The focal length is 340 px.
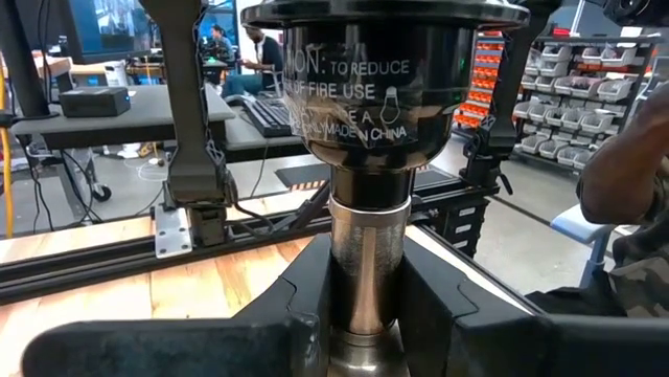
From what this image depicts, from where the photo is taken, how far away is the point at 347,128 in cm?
6.7

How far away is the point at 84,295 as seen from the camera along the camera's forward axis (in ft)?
1.256

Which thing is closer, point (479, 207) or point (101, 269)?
point (101, 269)

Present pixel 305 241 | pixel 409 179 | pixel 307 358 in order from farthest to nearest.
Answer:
1. pixel 305 241
2. pixel 409 179
3. pixel 307 358

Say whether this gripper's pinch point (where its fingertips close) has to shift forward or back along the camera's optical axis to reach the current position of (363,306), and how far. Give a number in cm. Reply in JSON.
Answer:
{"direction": "back", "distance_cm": 2.6}

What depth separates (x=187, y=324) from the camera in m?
0.036

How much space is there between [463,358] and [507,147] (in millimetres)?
656

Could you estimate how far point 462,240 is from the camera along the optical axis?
0.676 m

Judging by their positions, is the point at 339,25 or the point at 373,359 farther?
the point at 373,359

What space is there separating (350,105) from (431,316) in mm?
44

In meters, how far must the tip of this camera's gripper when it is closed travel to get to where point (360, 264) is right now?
0.029

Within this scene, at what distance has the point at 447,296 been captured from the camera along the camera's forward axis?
64 millimetres

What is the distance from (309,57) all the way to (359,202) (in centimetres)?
3.2

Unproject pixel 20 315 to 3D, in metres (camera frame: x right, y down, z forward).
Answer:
(-0.334, 0.131, 0.354)

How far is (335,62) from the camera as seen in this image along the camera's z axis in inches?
2.48

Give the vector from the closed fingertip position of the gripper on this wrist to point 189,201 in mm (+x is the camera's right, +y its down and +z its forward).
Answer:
(-192, -6, 305)

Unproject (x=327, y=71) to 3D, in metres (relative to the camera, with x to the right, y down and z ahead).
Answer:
(-0.002, -0.023, 0.064)

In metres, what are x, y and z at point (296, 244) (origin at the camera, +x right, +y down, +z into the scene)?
(-0.061, 0.079, 0.503)

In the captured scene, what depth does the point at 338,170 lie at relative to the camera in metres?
0.078

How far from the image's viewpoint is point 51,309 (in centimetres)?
36.2

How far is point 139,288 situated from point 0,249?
207mm

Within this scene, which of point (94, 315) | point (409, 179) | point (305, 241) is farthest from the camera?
point (305, 241)

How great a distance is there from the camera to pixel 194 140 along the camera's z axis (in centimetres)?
38.5

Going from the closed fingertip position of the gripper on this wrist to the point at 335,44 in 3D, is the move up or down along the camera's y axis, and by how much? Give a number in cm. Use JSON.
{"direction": "up", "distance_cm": 4.6}

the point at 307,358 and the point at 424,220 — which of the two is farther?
the point at 424,220

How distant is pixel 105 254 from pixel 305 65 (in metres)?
0.481

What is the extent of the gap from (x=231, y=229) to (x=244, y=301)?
126 mm
